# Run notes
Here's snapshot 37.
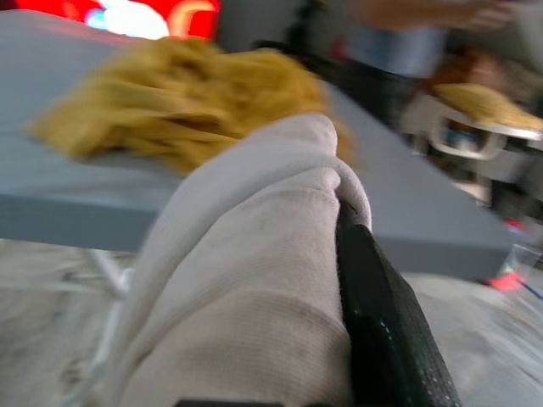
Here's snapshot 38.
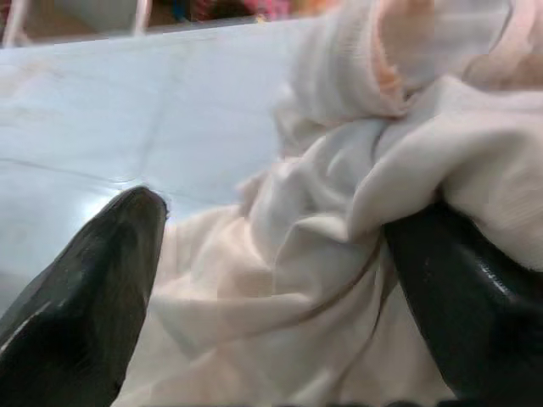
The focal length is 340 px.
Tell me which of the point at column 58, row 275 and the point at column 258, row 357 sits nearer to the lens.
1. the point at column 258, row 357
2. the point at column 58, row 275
2.
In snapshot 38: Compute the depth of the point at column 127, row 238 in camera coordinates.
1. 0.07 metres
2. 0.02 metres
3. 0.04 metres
1.
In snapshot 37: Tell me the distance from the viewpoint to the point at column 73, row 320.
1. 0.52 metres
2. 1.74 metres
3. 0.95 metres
3.
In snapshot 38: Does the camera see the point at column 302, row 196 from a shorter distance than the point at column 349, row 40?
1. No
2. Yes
1.
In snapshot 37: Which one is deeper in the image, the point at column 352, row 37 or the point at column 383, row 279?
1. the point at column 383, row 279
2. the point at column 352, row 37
2.
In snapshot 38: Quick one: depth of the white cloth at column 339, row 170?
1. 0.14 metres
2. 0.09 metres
2.
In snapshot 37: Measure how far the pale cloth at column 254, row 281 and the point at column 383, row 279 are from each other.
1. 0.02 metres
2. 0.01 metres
1.
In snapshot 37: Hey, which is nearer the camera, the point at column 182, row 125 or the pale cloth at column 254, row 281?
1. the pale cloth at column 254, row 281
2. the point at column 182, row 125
1.
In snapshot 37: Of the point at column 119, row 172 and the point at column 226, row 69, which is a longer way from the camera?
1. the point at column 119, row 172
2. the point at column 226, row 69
2.
